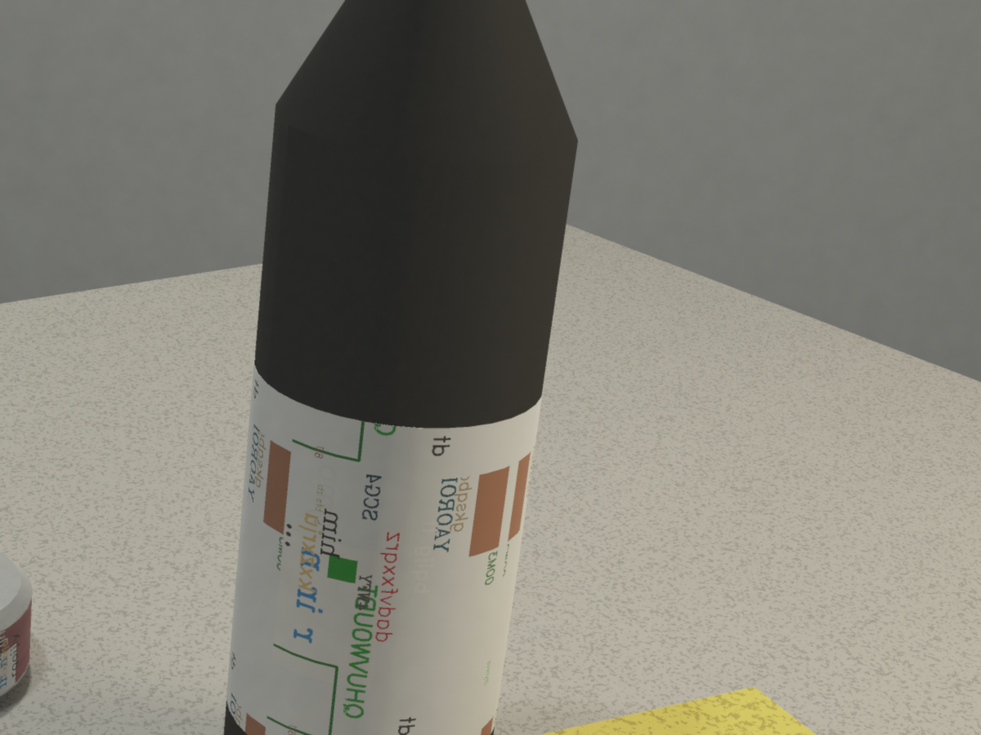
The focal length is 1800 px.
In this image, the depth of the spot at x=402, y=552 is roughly 20.5 in.
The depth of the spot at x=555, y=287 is 20.8 in.
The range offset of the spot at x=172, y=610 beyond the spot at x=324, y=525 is 7.4 in.
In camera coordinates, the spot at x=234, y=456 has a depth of 33.7 in.
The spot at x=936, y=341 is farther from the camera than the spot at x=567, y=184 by 106.3 in.
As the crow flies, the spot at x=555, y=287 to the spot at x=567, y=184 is 1.3 in.
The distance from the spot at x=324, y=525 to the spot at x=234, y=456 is 13.5 in.
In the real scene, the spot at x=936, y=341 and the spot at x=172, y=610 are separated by 105.2 in, point to point.
